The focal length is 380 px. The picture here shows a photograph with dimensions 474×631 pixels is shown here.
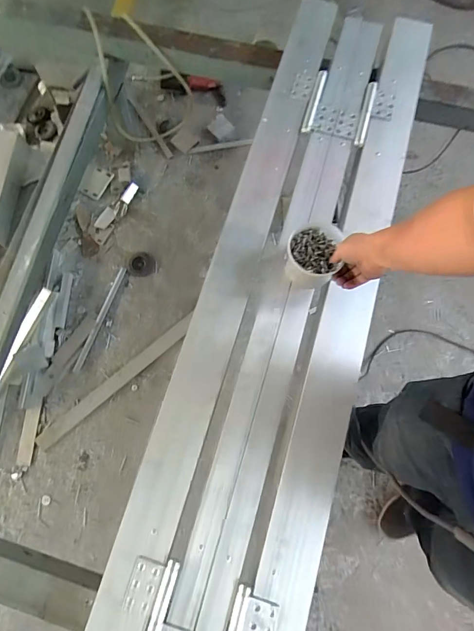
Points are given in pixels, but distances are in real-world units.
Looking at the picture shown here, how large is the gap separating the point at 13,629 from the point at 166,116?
1.902 metres

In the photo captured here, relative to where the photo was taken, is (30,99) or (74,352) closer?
(74,352)

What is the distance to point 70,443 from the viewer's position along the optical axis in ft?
4.095

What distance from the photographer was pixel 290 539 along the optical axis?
0.701 metres

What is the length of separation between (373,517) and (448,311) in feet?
2.504

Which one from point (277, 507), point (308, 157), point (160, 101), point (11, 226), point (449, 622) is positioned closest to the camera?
point (277, 507)

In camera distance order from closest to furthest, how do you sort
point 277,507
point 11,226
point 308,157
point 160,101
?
point 277,507 < point 308,157 < point 11,226 < point 160,101

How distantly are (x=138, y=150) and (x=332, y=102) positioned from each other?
2.883 feet

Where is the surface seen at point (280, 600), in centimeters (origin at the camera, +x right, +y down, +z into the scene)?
(7.4, 49.5, 66.9)

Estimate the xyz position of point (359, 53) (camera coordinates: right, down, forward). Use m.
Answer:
(0.346, -0.744, 1.074)

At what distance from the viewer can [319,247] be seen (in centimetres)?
78.6

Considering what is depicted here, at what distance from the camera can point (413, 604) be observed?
113.5cm

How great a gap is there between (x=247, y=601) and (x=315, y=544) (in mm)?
153

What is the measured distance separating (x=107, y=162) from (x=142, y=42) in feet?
1.806

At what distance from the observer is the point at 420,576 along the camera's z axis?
1143 mm

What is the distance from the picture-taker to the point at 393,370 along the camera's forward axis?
1.356 m

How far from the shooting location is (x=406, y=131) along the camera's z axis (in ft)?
3.230

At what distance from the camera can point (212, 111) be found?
160.9cm

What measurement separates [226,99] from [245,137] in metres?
0.194

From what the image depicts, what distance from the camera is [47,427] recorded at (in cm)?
126.3

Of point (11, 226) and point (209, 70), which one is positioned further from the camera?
point (11, 226)

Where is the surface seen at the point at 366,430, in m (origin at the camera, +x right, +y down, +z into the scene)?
(0.271, 0.242, 0.813)
